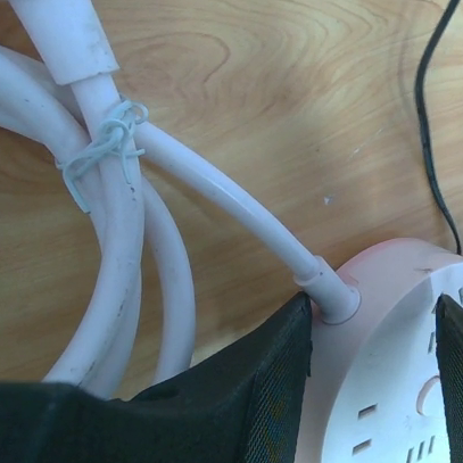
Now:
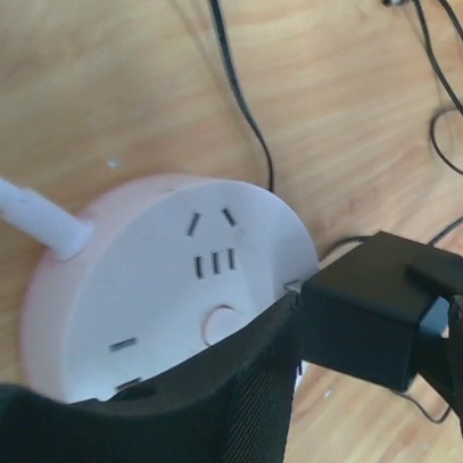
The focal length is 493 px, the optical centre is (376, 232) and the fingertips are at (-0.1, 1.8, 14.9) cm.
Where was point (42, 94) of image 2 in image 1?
[287, 130]
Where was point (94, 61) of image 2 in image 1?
[331, 99]
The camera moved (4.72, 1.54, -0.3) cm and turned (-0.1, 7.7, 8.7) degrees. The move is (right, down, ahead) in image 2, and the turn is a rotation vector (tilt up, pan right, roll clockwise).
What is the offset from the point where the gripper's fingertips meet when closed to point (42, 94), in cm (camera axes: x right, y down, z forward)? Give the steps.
Same point in image 1: (287, 130)
Lens distortion: small
Without the rotation = (287, 130) rotated by (0.1, -7.7, -8.7) degrees = (201, 146)
Shift in x = 201 − 42 = 159 px
Pixels from centre = 201 − 376 = -175 px
Depth = (focal length × move right − pixels from centre × move ahead) / shift = (493 × 4.72 − (-175) × (-0.3)) / 159 = (2326.96 − 52.5) / 159 = 2274.46 / 159 = 14.3 cm
Right of the camera = (x − centre x) × depth / focal length = (42 − 376) × 14.3 / 493 = -9.7 cm
Down from the camera = (y − centre y) × depth / focal length = (94 − 232) × 14.3 / 493 = -4.0 cm
Offset = (right, down, depth) − fingertips = (-9.7, -4.0, 14.3) − (-0.1, 1.8, 14.9) = (-9.6, -5.8, -0.6) cm
Between the fingers? no
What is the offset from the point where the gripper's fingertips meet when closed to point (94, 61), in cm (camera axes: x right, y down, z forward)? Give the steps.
Same point in image 1: (331, 99)
Lens distortion: small
Without the rotation = (331, 99) rotated by (0.1, -7.7, -8.7) degrees = (243, 108)
Shift in x = 243 − 94 = 149 px
Pixels from centre = 243 − 376 = -133 px
Depth = (focal length × move right − pixels from centre × move ahead) / shift = (493 × 4.72 − (-133) × (-0.3)) / 149 = (2326.96 − 39.9) / 149 = 2287.06 / 149 = 15.3 cm
Right of the camera = (x − centre x) × depth / focal length = (94 − 376) × 15.3 / 493 = -8.8 cm
Down from the camera = (y − centre y) × depth / focal length = (61 − 232) × 15.3 / 493 = -5.3 cm
Offset = (right, down, depth) − fingertips = (-8.8, -5.3, 15.3) − (-0.1, 1.8, 14.9) = (-8.7, -7.1, 0.4) cm
Between the fingers? no
